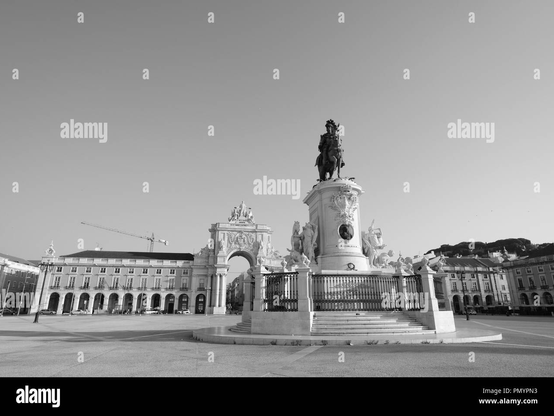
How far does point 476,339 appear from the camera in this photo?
10.1 meters

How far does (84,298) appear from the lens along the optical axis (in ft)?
230

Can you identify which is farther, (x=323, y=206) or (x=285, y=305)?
(x=323, y=206)

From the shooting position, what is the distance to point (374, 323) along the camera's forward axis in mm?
11360

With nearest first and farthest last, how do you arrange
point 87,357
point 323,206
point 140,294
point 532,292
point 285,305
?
1. point 87,357
2. point 285,305
3. point 323,206
4. point 532,292
5. point 140,294

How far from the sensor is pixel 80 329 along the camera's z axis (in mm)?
19255

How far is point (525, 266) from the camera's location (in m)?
61.8

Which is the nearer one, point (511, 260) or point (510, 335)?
point (510, 335)

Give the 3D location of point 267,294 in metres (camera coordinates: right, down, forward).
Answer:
(-0.41, 3.52, 12.65)

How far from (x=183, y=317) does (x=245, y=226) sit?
3558cm

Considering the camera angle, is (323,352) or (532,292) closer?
(323,352)

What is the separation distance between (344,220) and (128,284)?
68203mm

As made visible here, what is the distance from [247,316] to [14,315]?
61.0 metres

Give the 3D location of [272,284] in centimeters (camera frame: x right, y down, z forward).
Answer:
(-18, 314, 1271)

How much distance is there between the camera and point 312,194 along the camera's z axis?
18.4 m

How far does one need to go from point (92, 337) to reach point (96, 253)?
72216mm

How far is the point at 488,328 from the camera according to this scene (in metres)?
17.2

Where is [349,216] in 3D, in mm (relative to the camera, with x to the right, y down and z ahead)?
(3888, 482, 16549)

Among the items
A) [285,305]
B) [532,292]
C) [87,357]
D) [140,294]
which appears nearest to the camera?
[87,357]

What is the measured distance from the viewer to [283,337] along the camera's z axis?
10.3 m

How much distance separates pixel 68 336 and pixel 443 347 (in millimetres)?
15745

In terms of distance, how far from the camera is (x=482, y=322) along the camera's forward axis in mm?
26303

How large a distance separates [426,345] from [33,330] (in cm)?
2231
